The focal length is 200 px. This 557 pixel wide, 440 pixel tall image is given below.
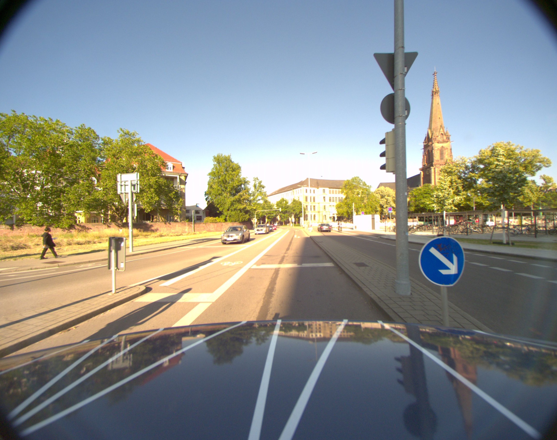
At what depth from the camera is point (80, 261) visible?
10.2 meters

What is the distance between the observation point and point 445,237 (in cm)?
1828

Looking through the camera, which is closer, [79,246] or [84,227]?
[79,246]

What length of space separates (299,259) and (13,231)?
152 feet

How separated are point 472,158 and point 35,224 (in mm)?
98530

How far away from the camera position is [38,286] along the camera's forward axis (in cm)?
623

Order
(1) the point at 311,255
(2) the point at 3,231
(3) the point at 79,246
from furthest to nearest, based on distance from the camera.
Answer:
(2) the point at 3,231 > (3) the point at 79,246 > (1) the point at 311,255

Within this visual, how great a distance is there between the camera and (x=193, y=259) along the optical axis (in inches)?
405

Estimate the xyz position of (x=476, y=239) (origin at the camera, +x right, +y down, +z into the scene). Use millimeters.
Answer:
(18216, 1555, 18128)

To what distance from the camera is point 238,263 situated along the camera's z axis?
27.8ft

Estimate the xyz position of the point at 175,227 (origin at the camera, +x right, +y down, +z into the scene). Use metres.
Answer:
(-21.00, 1.11, 39.44)

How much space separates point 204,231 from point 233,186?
22632 millimetres

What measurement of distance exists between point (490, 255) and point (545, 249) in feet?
20.3

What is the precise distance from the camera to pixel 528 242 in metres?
15.2

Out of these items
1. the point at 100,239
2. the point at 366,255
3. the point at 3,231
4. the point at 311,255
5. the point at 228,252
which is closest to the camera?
the point at 366,255

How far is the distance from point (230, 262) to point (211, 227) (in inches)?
1488

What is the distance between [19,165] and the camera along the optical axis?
2692cm

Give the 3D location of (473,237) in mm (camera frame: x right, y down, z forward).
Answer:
(18704, 1526, 18883)

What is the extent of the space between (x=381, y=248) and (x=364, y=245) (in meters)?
1.42

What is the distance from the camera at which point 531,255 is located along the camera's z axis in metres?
8.60

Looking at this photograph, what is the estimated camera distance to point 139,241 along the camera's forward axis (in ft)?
63.7

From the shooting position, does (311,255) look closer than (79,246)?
Yes

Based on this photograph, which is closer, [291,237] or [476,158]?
[291,237]
